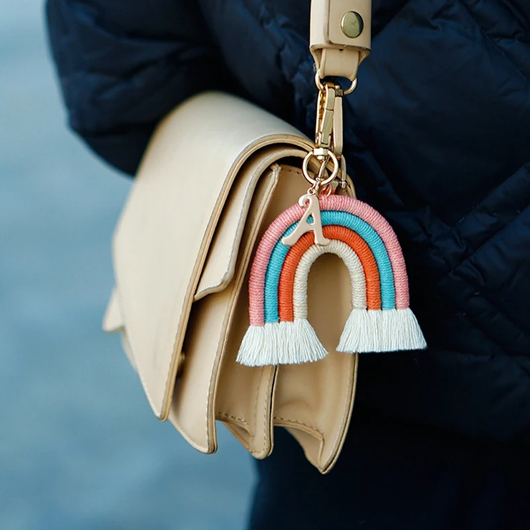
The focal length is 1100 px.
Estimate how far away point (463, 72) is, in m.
0.516
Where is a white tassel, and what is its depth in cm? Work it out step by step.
Location: (281, 344)
Endpoints: (239, 348), (319, 341)
Size in pixels = √((319 − 239)² + (348 − 341)²) = 80 px
True size ≈ 3.9 cm
Depth = focal length × true size ÷ size in pixels = 1100 × 3.9 ÷ 80 = 53.6 cm
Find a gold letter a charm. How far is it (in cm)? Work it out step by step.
Location: (305, 223)
Endpoints: (291, 246), (314, 195)
Size in pixels = √((314 − 291)² + (246 − 195)²) = 56 px
True size ≈ 2.6 cm
Depth = focal length × true size ÷ size in pixels = 1100 × 2.6 ÷ 56 = 51.1 cm
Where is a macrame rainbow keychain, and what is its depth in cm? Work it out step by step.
Location: (305, 248)
Endpoints: (318, 359), (338, 89)
Size in pixels = √((338 − 318)² + (359 − 89)²) = 271 px
True size ≈ 13.1 cm
Depth = focal length × true size ÷ size in pixels = 1100 × 13.1 ÷ 271 = 53.2 cm
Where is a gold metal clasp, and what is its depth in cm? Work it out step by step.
Location: (325, 116)
Endpoints: (323, 147), (328, 83)
Size in pixels = √((328 − 323)² + (147 − 83)²) = 64 px
True size ≈ 3.1 cm
Depth = focal length × true size ÷ size in pixels = 1100 × 3.1 ÷ 64 = 53.3 cm
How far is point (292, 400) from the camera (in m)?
0.577
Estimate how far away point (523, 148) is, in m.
0.525
